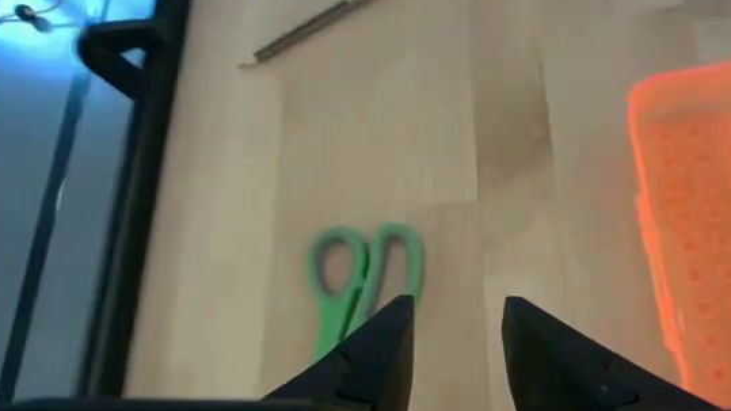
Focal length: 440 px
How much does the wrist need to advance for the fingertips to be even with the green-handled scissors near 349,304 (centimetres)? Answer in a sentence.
In the pointing direction, the distance still to close between the jaws and the green-handled scissors near 349,304 is 14.3cm.

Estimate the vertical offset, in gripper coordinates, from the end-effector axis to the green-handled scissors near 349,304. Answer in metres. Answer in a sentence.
The up/down move of the end effector in its own frame that lines it up with the green-handled scissors near 349,304 is 0.072m down.

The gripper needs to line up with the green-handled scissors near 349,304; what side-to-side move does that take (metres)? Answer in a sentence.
The off-center distance of the green-handled scissors near 349,304 from the gripper centerline is 0.054m left.

